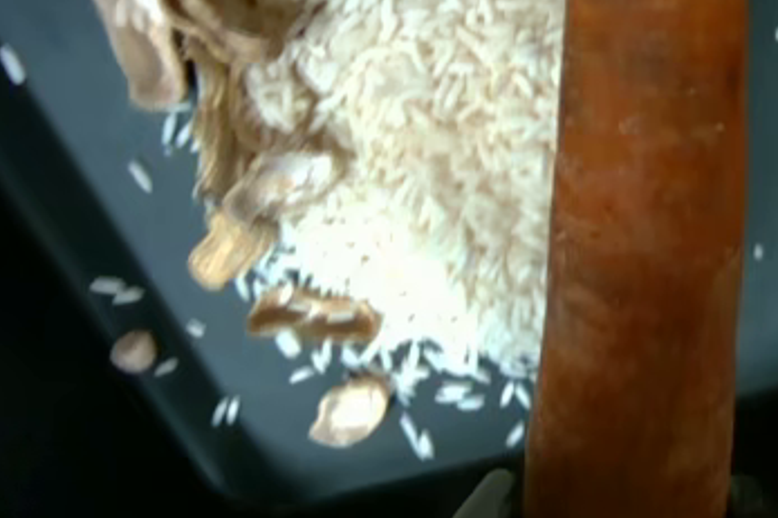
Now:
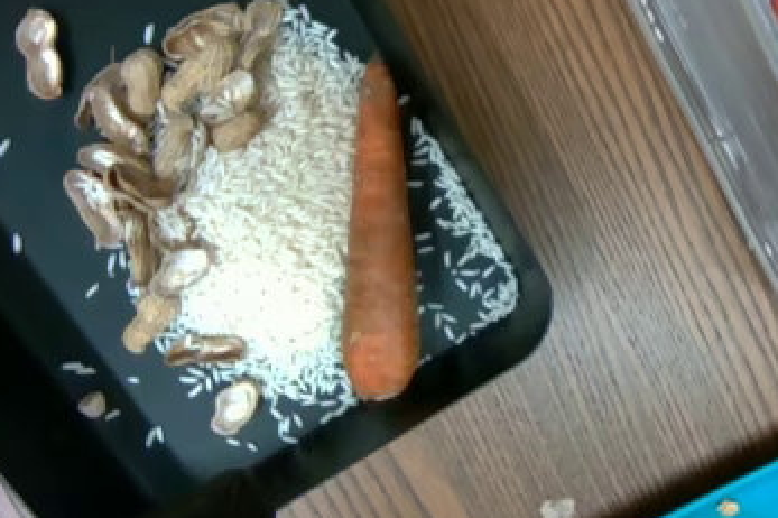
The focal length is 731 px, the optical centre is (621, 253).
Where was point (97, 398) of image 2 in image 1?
[143, 341]
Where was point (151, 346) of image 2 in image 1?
[229, 287]
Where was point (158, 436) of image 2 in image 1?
[230, 411]
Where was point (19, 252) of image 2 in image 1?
[19, 82]
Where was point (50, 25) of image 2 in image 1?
out of view
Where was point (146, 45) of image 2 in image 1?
out of view
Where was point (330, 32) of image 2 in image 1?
out of view
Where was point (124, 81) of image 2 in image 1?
out of view
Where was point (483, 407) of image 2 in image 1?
hidden
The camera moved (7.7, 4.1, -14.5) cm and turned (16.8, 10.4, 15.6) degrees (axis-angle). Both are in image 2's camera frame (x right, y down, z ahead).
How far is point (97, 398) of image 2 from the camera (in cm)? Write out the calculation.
In image 1: (143, 341)
Lens distortion: small
With the camera's turn undone = (143, 341) rotated by (-16.8, -10.4, -15.6) degrees = (-64, 798)
Shift in y = 798 - 398 = 400 px
Pixels from centre = 798 - 253 = 545 px
Depth = (focal length * move down - pixels from centre * move ahead) / shift = (731 * 4.1 - 545 * (-14.5)) / 400 = (2997.1 - (-7902.5)) / 400 = 10899.6 / 400 = 27.2 cm
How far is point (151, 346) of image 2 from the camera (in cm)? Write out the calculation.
In image 1: (229, 287)
Lens distortion: small
With the camera's turn undone = (229, 287) rotated by (-16.8, -10.4, -15.6) degrees = (54, 683)
Shift in y = 683 - 346 = 337 px
Pixels from centre = 683 - 253 = 430 px
Depth = (focal length * move down - pixels from centre * move ahead) / shift = (731 * 4.1 - 430 * (-14.5)) / 337 = (2997.1 - (-6235)) / 337 = 9232.1 / 337 = 27.4 cm
